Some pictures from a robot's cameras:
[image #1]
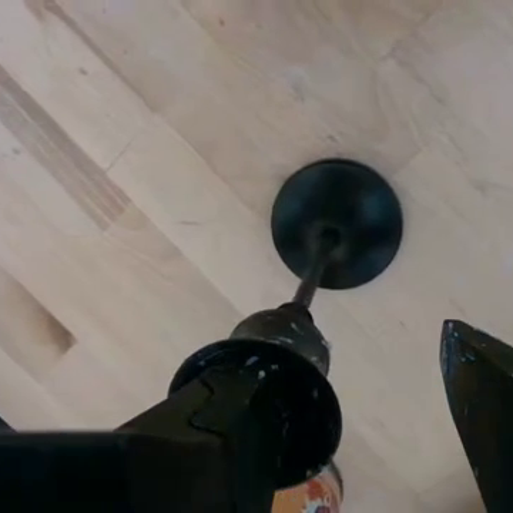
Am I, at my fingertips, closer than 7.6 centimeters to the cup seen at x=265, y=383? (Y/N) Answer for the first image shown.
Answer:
Y
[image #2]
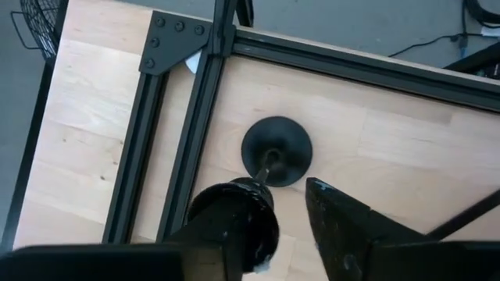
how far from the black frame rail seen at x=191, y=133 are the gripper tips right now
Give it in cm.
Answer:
15 centimeters
